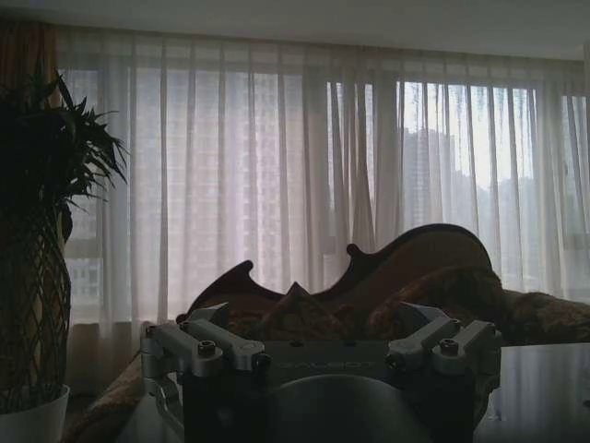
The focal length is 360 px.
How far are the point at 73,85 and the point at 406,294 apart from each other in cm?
235.1

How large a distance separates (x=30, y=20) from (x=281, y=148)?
164.7cm

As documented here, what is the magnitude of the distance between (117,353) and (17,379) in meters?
0.714

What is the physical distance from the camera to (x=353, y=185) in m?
2.516

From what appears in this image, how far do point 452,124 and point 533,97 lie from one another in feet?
2.352

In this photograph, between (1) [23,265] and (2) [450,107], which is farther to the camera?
(2) [450,107]

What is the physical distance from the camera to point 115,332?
2.253m

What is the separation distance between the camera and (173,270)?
231.4cm

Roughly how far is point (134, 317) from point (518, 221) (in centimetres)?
277.5

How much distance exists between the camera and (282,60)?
247.3cm

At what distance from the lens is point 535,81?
2760 mm

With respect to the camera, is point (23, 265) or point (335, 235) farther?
point (335, 235)

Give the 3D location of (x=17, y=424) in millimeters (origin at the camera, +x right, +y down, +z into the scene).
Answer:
(-1072, 771, 1390)

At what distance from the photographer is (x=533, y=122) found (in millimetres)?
2743

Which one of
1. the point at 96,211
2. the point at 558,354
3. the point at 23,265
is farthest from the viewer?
the point at 96,211

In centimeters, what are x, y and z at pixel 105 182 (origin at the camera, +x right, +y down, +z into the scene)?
(-119.7, -26.8, 227.3)

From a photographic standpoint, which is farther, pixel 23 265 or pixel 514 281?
pixel 514 281

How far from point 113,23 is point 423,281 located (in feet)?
7.495

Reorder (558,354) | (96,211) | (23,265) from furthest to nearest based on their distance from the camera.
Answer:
(96,211) → (23,265) → (558,354)

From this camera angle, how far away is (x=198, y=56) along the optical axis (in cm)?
239.1

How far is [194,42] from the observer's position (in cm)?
239.1

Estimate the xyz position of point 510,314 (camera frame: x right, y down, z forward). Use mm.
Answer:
(974, 406, 1624)

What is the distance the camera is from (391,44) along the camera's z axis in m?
2.393
